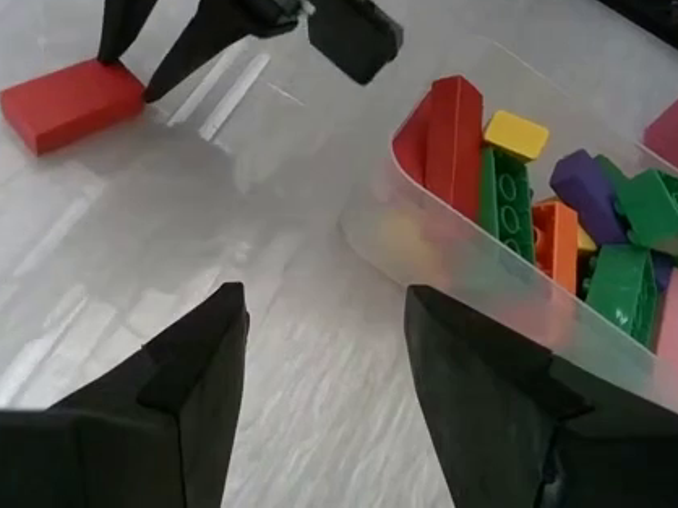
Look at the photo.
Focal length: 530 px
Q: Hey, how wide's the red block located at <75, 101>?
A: 1.3 in
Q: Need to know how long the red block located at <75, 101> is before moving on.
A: 2.4 in
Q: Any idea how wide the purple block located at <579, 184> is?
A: 0.8 in
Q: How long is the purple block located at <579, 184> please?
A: 1.9 in
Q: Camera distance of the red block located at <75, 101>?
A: 9.6 in
